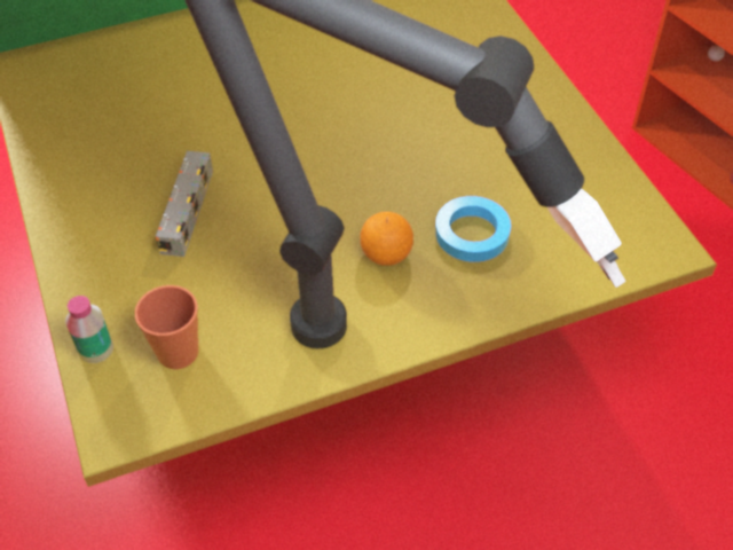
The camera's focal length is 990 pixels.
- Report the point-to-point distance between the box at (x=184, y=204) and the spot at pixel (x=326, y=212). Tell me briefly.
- Roughly 0.35 meters.
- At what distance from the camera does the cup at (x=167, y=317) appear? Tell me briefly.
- Close to 1.40 meters.
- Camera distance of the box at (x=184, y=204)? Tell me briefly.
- Estimated at 1.54 meters.
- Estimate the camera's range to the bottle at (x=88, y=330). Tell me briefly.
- It's about 1.35 meters away.
